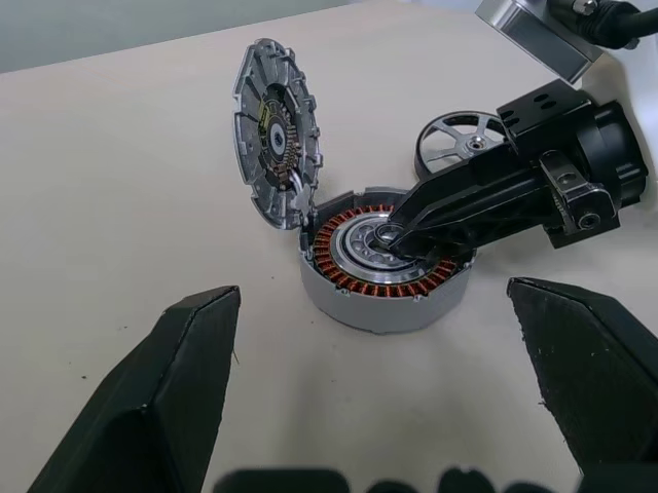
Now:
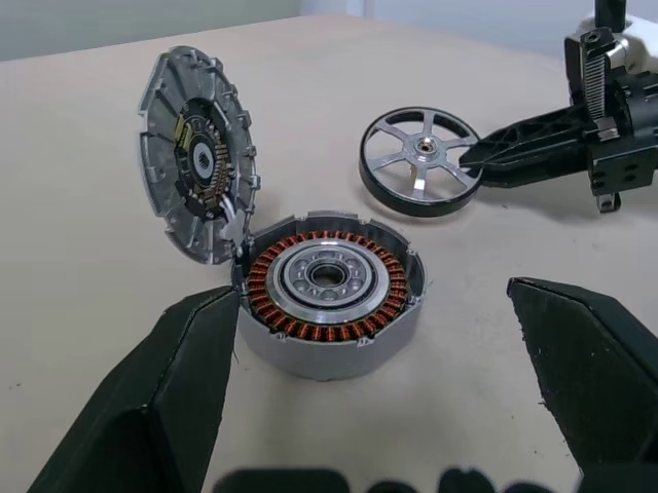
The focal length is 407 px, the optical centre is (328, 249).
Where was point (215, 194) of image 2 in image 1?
[286, 169]
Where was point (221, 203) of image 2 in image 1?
[291, 178]
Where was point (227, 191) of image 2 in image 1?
[296, 167]
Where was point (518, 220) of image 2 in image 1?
hidden
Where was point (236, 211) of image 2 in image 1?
[303, 184]
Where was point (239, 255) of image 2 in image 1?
[305, 224]
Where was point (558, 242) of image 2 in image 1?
hidden
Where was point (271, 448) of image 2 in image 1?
[333, 388]
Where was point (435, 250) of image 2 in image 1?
hidden
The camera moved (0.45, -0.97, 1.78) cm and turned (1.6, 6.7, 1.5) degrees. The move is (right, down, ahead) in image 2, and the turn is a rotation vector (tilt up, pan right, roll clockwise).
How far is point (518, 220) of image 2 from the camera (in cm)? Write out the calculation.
Match in image 1: hidden, so can't triangulate
Depth by eye ≈ 24.9 cm
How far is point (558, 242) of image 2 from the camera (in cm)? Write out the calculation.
Match in image 1: hidden, so can't triangulate
Depth by eye ≈ 23.6 cm
